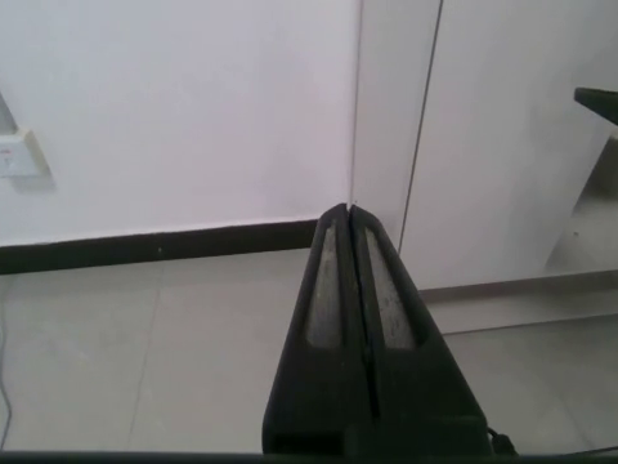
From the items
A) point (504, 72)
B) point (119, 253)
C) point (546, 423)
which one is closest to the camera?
point (504, 72)

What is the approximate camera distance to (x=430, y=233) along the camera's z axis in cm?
46.3

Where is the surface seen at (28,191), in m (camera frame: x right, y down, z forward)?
(-0.395, -0.057, 0.592)

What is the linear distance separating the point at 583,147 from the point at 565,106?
0.061 meters

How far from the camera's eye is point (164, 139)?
0.579 m

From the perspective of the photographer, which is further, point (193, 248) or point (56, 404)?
point (193, 248)

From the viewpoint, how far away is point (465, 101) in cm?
36.6

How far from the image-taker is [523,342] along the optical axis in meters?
0.606

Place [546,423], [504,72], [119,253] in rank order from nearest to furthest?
[504,72], [546,423], [119,253]

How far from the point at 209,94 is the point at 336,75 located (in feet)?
0.555

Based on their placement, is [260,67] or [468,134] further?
[260,67]

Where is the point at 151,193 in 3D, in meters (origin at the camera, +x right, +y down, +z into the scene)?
(-0.234, -0.056, 0.624)

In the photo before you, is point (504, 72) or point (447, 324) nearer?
point (504, 72)

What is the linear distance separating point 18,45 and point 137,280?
1.145ft

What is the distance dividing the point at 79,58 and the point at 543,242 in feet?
1.979

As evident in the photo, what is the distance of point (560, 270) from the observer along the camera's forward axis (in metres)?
0.553

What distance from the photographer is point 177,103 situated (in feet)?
1.811

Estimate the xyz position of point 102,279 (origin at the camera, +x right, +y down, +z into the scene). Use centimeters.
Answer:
(-33.0, 7.5, 67.0)

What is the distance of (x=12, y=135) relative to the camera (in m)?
0.533

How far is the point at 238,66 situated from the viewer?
0.536 metres

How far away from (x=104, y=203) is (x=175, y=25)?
27.6 centimetres

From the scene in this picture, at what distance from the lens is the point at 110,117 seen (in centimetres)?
55.1

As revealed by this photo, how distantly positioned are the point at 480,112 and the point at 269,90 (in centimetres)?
28.8
